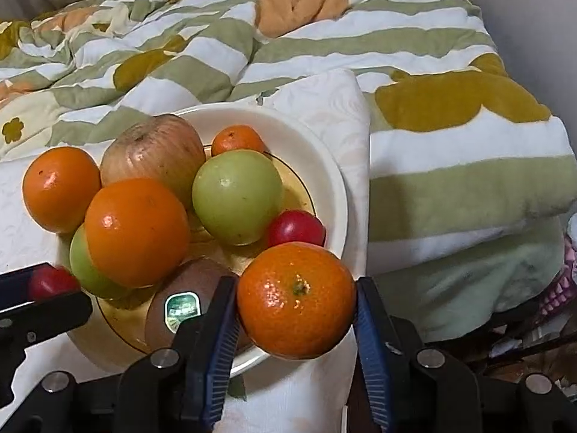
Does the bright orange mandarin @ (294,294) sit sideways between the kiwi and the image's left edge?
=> no
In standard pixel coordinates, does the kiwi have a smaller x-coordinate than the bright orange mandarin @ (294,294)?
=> yes
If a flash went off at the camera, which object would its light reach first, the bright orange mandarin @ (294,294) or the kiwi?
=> the bright orange mandarin
